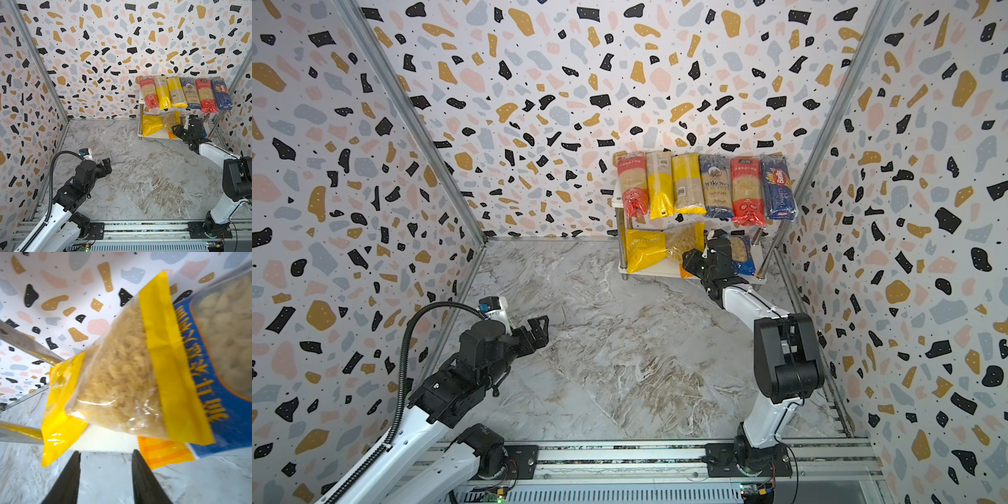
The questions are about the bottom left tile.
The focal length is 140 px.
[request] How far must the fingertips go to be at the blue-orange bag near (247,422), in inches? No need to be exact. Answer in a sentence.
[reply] The Euclidean distance from the gripper fingertips to the blue-orange bag near (247,422) is 4 in.
